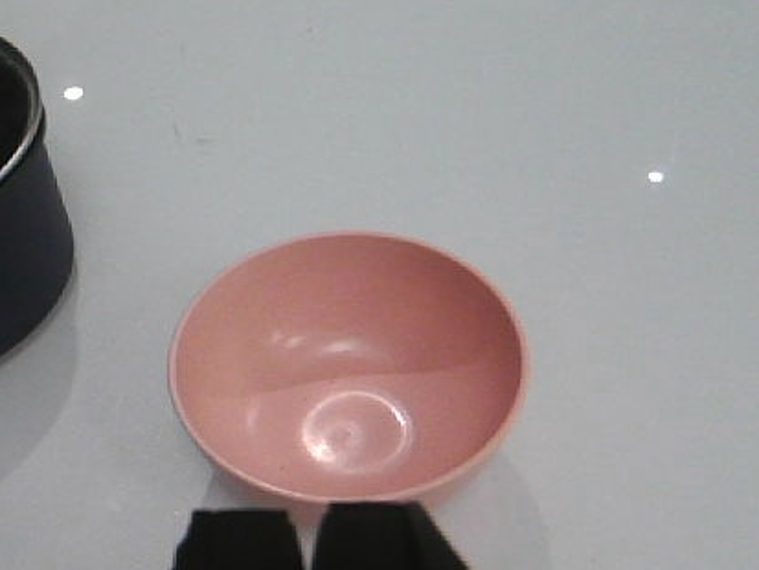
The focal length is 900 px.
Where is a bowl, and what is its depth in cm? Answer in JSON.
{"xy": [351, 366], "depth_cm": 40.6}
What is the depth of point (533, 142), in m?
0.526
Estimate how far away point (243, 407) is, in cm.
38.0
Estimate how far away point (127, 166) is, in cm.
54.0
